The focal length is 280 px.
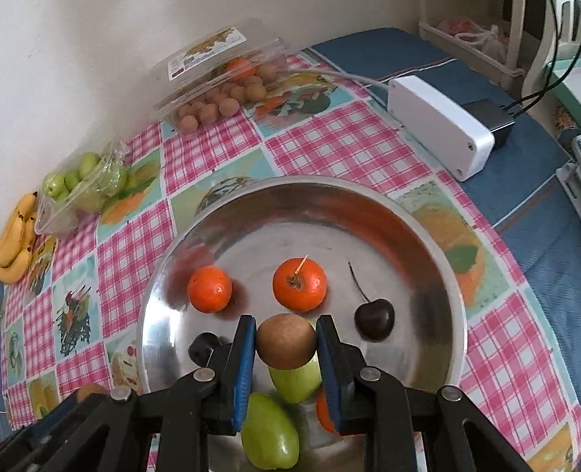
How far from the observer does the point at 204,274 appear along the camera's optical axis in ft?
0.643

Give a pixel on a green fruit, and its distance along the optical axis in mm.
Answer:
[298,382], 144 mm

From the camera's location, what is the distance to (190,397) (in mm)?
63

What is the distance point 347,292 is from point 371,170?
115 mm

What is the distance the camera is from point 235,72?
26.2 centimetres

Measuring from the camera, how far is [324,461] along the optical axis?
135 mm

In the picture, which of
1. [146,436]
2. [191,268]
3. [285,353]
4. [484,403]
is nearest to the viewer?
[146,436]

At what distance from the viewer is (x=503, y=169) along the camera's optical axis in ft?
0.663

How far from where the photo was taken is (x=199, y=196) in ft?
0.895

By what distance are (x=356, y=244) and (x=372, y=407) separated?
14.8cm

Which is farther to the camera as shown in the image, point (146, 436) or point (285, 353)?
point (285, 353)

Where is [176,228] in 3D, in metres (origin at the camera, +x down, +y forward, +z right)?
(-0.009, 0.264, -0.117)

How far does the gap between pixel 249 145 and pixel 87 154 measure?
29.3cm

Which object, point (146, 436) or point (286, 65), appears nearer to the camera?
point (146, 436)

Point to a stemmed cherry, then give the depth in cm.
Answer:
[374,319], 16.2 cm

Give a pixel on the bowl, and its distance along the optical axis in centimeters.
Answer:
[320, 210], 21.4 centimeters

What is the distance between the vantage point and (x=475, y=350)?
14.7 cm

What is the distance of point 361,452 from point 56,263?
1.489ft

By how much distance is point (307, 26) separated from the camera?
0.354 meters

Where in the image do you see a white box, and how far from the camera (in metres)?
[438,127], 0.202 metres

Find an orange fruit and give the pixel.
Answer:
[300,284]

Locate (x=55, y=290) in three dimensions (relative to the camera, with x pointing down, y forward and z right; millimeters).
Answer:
(73, 283, -343)
